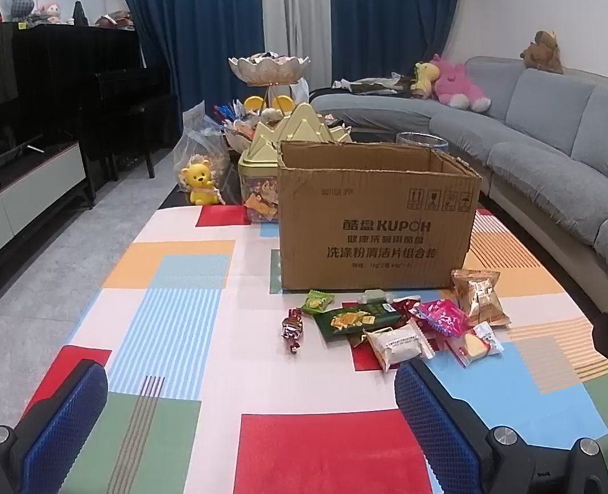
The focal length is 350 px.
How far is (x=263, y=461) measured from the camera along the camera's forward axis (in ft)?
0.762

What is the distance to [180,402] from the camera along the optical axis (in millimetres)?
275

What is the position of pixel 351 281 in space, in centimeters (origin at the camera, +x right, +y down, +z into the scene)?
(5.7, 4.0, 41.5)

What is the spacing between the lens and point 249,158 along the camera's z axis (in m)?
0.542

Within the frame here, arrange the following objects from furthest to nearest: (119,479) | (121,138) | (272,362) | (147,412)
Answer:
1. (121,138)
2. (272,362)
3. (147,412)
4. (119,479)

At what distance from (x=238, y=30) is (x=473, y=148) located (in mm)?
1942

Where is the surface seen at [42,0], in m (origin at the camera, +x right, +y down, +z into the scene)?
(-1.577, -1.651, 1.342)

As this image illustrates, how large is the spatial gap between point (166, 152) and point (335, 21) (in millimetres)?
1756

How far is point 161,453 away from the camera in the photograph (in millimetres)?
227

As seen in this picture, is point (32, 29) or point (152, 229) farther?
point (32, 29)

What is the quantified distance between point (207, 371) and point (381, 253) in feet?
0.753

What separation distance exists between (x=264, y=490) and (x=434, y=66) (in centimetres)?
296.0

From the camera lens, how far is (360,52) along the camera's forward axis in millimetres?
2546

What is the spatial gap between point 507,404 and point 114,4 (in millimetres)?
3414

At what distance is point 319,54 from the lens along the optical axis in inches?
100.30

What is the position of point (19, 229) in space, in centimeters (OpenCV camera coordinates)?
(-112.9, -8.6, 106.4)

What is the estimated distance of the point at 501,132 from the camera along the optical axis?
1497 mm

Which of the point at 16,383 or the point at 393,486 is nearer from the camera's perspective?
the point at 393,486

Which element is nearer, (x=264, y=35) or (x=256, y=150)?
(x=256, y=150)

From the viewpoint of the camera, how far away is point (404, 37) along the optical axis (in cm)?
248.8

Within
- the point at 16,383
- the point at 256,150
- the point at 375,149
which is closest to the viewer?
the point at 375,149

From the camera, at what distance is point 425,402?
0.289 ft

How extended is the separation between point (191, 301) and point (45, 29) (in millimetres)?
1853
